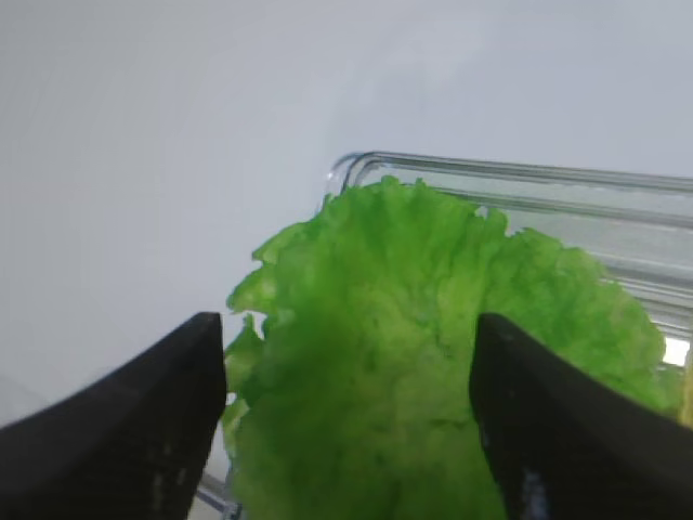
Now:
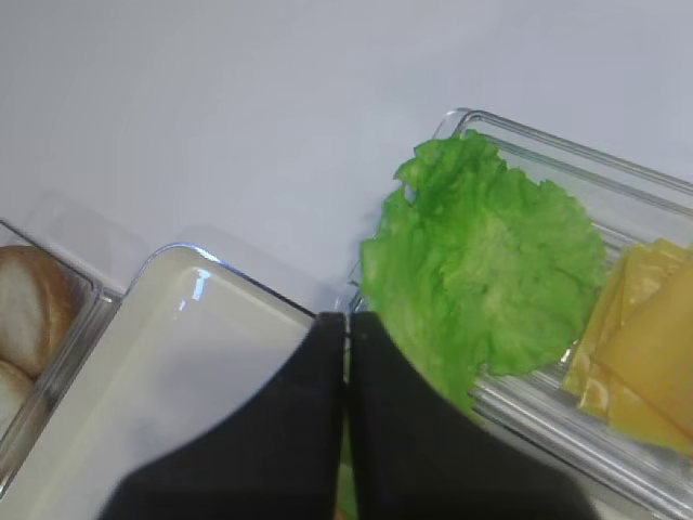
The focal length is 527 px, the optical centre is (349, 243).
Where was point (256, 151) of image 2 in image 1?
[153, 261]
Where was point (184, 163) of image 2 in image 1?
[79, 295]
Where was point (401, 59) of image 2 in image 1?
[304, 94]
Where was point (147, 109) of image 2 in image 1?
[39, 236]
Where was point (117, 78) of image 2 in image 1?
[10, 205]
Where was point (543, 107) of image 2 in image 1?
[504, 109]
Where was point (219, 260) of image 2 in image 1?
hidden
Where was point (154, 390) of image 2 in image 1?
out of view
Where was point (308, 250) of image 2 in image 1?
hidden
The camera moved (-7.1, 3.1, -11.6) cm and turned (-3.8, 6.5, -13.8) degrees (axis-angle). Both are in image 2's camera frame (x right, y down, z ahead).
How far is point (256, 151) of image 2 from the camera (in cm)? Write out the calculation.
In image 1: (153, 261)
Lens distortion: small
With the camera's turn undone = (153, 261) rotated by (3.8, -6.5, 13.8) degrees = (87, 169)
Disparity in x = 87 - 256 = -169 px
Pixels from centre = 87 - 349 = -262 px
Depth = (focal length × move right - pixels from centre × move ahead) / disparity = (527 × (-7.1) - (-262) × (-11.6)) / (-169) = (-3741.7 - 3039.2) / (-169) = -6780.9 / (-169) = 40.1 cm
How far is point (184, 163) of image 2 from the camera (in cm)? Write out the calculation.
In image 1: (79, 295)
Lens distortion: small
With the camera's turn undone = (79, 295) rotated by (3.8, -6.5, 13.8) degrees = (-2, 185)
Disparity in x = -2 - 184 = -186 px
Pixels from centre = -2 - 349 = -351 px
Depth = (focal length × move right - pixels from centre × move ahead) / disparity = (527 × (-7.1) - (-351) × (-11.6)) / (-186) = (-3741.7 - 4071.6) / (-186) = -7813.3 / (-186) = 42.0 cm
